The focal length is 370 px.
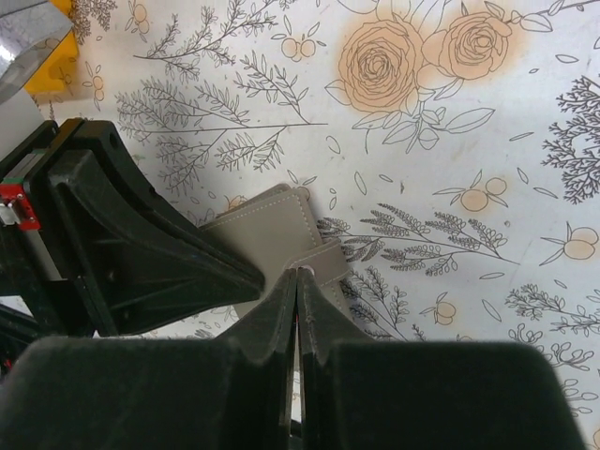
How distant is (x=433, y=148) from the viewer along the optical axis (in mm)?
173

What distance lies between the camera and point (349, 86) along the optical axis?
0.597ft

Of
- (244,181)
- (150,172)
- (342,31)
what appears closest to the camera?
(342,31)

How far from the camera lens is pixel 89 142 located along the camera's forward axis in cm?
15.9

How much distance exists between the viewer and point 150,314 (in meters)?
0.202

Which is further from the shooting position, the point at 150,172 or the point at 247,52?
the point at 150,172

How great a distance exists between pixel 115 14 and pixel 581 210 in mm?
280

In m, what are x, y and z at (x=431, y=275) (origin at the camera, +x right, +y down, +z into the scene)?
(0.068, 0.024, 0.191)

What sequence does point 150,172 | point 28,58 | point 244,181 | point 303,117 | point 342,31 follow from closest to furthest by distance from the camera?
point 28,58, point 342,31, point 303,117, point 244,181, point 150,172

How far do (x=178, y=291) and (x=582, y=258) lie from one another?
7.74 inches

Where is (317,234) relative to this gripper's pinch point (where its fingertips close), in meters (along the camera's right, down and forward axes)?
(0.011, -0.016, 0.057)

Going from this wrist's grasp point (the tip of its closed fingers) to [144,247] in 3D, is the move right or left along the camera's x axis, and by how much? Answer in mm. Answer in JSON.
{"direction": "left", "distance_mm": 69}

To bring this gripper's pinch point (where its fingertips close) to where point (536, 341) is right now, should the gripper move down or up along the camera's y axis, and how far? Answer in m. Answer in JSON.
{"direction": "down", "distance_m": 0.036}

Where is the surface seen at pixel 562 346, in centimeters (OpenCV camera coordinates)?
(12.5, 5.6, 17.4)

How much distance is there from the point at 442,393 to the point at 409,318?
0.184 metres

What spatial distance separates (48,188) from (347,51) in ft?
0.472

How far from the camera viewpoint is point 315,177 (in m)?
0.204

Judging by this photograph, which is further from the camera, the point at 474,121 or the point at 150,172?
the point at 150,172

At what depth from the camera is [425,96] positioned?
0.554 feet

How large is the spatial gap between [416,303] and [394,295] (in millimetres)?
12

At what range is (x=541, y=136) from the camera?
0.505 feet

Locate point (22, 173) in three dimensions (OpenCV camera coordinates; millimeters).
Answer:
(-101, -20, 133)

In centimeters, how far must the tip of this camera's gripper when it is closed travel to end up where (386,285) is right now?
7.5

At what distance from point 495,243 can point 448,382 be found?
0.164m

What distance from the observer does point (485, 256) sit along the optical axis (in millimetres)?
177

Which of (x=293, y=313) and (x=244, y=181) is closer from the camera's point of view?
(x=293, y=313)

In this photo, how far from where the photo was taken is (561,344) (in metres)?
0.174
